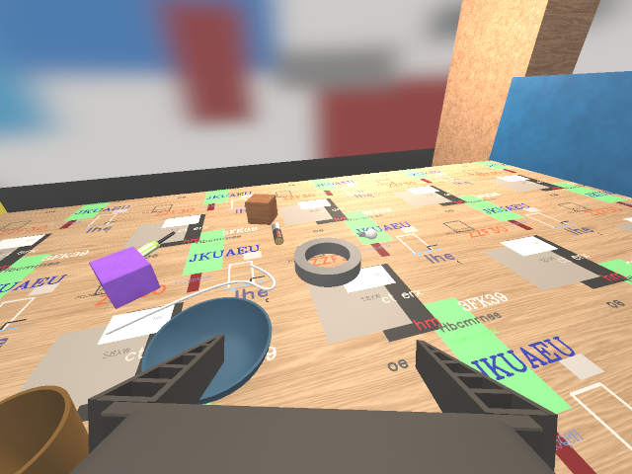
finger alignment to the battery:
Left by 8.7 centimeters / up by 4.9 centimeters
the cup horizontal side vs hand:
Left
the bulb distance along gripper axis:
37.8 centimeters
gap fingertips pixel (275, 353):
18.7 centimeters
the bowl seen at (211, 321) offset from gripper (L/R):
Left by 13.5 centimeters
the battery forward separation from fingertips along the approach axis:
37.7 centimeters
